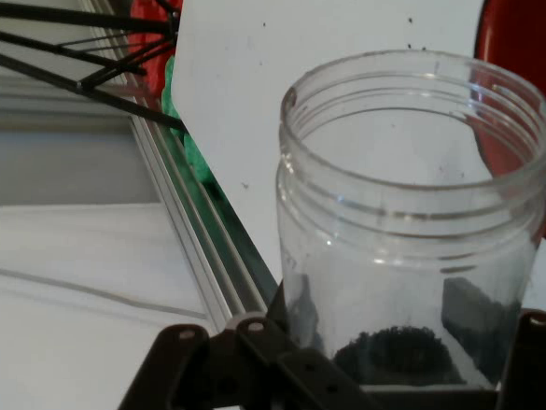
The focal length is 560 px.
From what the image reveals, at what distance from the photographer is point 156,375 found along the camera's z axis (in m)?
0.120

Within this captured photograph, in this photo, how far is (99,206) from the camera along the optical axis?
2.905 feet

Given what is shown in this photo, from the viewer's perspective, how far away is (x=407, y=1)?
1.150ft

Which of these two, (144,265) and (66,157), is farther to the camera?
(66,157)

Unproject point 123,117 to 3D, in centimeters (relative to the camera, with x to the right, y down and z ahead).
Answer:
(-28.8, -17.0, 109.1)

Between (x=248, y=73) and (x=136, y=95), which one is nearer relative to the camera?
(x=248, y=73)

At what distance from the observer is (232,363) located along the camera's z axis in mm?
135

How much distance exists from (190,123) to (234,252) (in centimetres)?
17.8

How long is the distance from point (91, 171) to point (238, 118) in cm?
46.0

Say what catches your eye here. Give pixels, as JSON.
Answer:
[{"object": "clear plastic jar", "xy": [410, 219]}]

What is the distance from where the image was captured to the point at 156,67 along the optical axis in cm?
103.0

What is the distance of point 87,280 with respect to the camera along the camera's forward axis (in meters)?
0.755

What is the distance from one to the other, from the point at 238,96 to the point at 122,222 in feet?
1.217

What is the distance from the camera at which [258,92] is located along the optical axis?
0.547 meters

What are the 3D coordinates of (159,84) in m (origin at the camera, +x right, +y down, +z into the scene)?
(-0.207, -0.220, 1.029)

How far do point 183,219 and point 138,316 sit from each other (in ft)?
0.505

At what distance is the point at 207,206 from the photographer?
2.696ft

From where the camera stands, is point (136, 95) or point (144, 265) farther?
point (136, 95)
